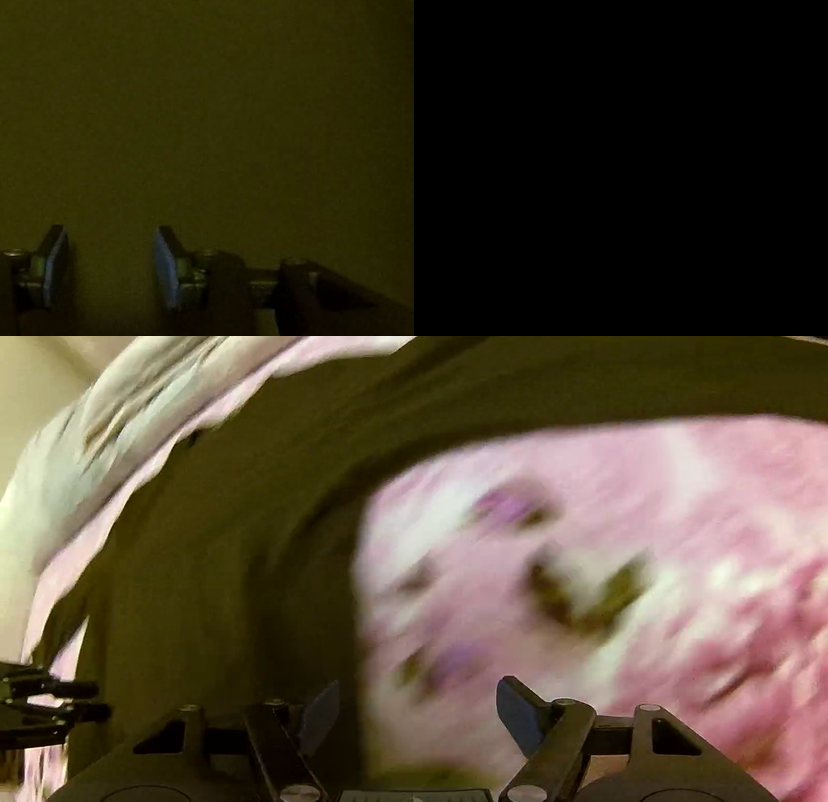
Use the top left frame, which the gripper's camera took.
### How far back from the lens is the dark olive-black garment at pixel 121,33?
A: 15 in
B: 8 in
B

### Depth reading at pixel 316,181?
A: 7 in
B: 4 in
A

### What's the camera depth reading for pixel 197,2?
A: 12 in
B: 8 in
B

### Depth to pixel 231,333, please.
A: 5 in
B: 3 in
B

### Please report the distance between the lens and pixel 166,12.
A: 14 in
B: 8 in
B

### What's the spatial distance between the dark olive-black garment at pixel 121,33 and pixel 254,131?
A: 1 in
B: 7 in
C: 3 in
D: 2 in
C

